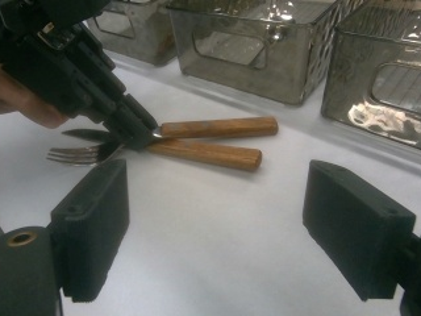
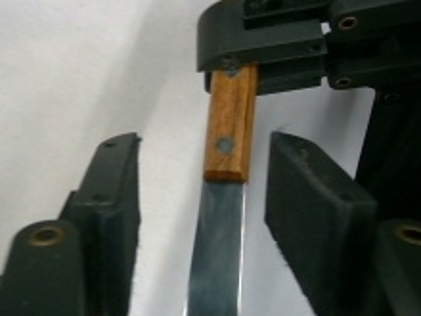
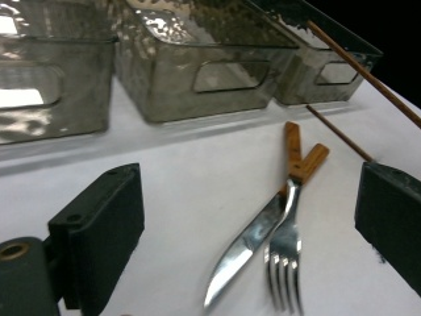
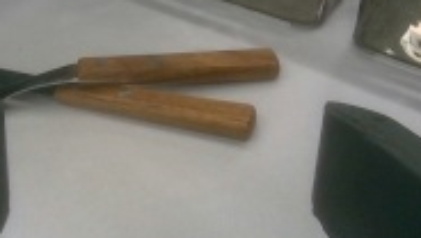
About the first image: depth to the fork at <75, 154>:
10.0 in
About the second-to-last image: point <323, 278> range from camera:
7.4 in
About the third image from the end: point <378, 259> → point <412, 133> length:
7.1 in
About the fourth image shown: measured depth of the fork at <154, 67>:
9.5 in
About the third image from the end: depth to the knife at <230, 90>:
5.0 in
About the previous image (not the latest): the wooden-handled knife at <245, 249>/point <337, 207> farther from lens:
point <337, 207>
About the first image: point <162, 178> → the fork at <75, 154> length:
3.6 in
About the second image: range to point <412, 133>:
9.1 in
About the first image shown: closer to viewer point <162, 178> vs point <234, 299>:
point <234, 299>
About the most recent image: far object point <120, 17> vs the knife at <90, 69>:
point <120, 17>
